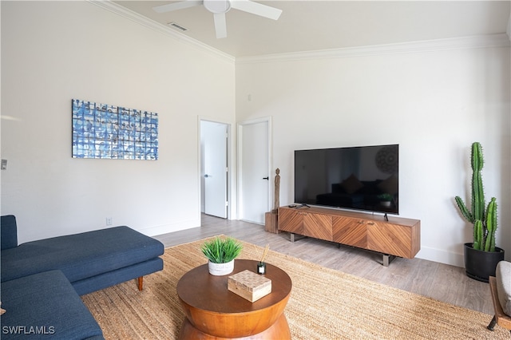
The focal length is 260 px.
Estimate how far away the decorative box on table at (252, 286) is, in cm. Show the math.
Opposite edges: (227, 286), (271, 286)
Real span ≈ 25.6 cm
Span in pixels = 271 - 227 = 44 px
Depth = focal length · real span / span in pixels = 260 · 25.6 / 44 = 151.3 cm
